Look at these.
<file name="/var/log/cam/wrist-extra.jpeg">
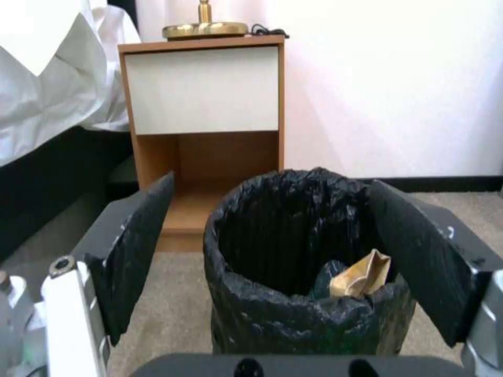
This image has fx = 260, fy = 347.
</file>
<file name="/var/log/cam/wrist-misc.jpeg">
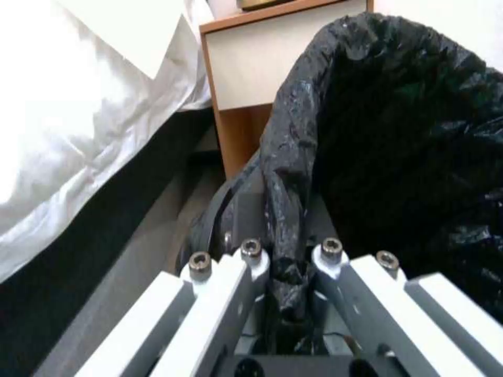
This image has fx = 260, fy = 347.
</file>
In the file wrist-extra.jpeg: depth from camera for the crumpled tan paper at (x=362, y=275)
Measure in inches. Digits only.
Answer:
13.2
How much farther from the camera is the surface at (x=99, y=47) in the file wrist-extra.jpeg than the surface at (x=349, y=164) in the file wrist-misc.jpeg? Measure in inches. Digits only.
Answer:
10.2
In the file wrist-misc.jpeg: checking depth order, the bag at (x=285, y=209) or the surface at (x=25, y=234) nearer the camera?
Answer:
bag at (x=285, y=209)
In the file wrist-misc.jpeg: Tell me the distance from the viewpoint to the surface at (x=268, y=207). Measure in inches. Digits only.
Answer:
4.2
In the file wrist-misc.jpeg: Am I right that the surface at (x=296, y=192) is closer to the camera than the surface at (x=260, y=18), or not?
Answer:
Yes
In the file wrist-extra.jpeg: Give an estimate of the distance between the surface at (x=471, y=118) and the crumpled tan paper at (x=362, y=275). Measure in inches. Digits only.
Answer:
35.4
